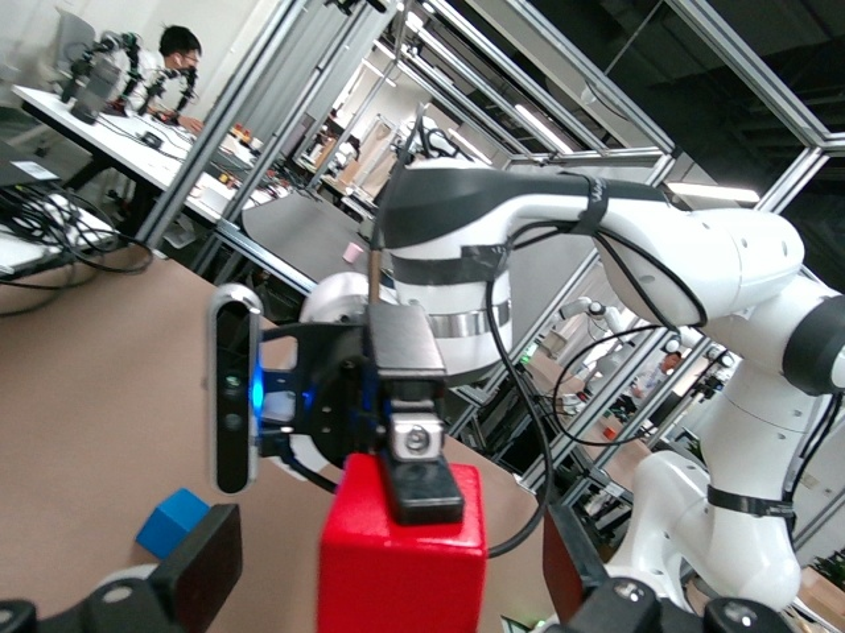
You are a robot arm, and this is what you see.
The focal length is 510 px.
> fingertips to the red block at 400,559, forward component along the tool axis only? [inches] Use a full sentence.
Looking down the gripper's axis, the fingertips are behind the red block at 400,559 by 0.4 inches.
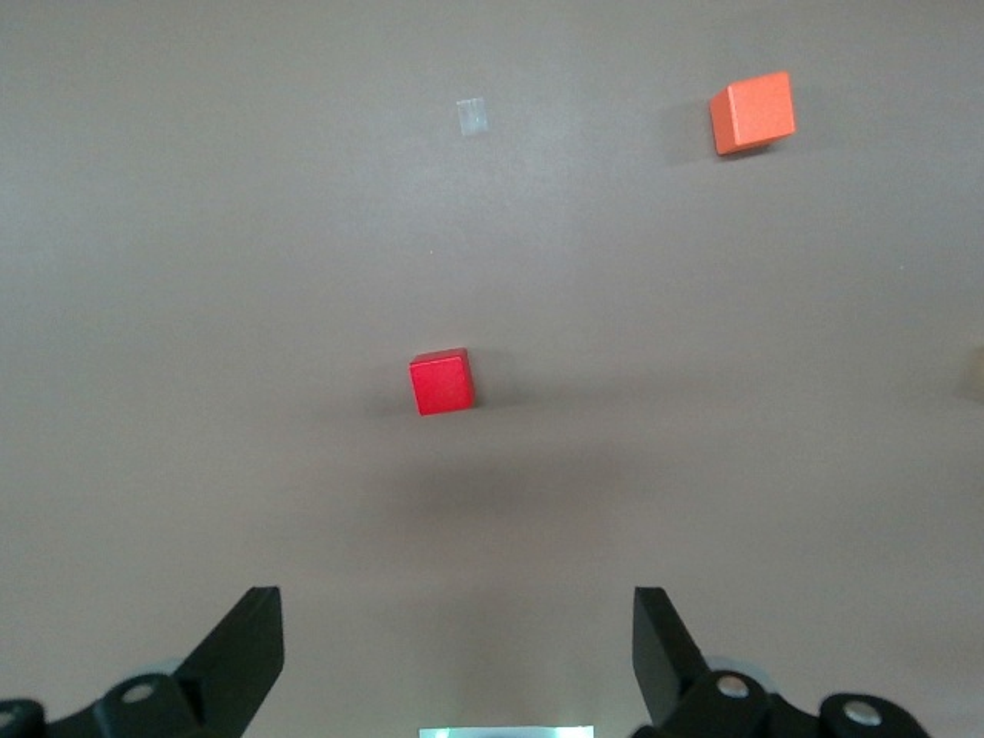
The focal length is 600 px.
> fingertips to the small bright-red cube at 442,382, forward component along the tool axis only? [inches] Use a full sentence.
Looking down the gripper's axis, the fingertips are behind the small bright-red cube at 442,382 by 14.4 inches.
